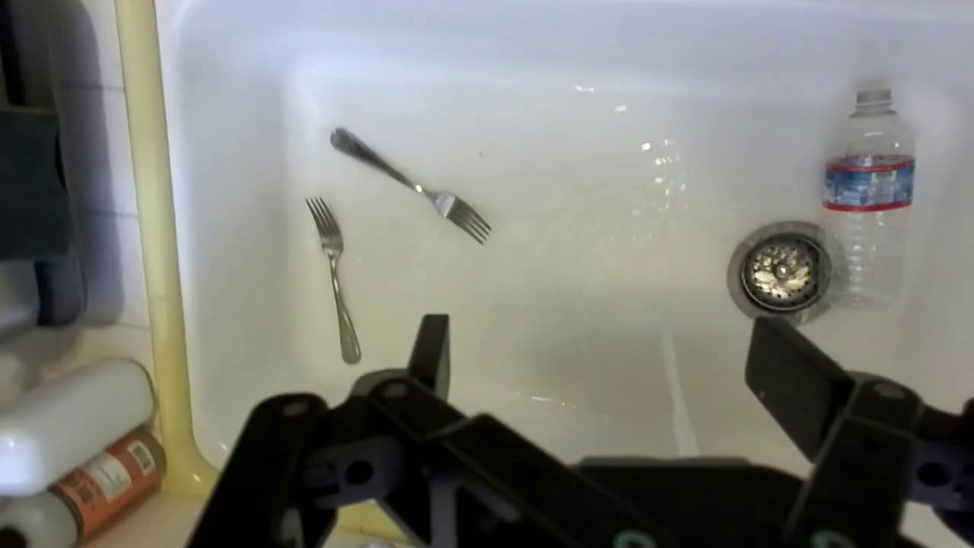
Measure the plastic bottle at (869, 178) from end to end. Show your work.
True span ≈ 20.0 cm
Edge pixels: (859, 307), (876, 89)
Apparent span = √((876 − 859)² + (307 − 89)²) = 219 px
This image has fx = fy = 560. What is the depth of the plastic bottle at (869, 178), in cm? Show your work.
Depth = focal length × true span / apparent span = 560 × 20.0 / 219 = 51.1 cm
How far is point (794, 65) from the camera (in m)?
0.50
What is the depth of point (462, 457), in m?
0.09
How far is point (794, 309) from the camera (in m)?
0.58
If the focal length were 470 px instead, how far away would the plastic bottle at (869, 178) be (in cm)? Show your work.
Depth = focal length × true span / apparent span = 470 × 20.0 / 219 = 42.9 cm
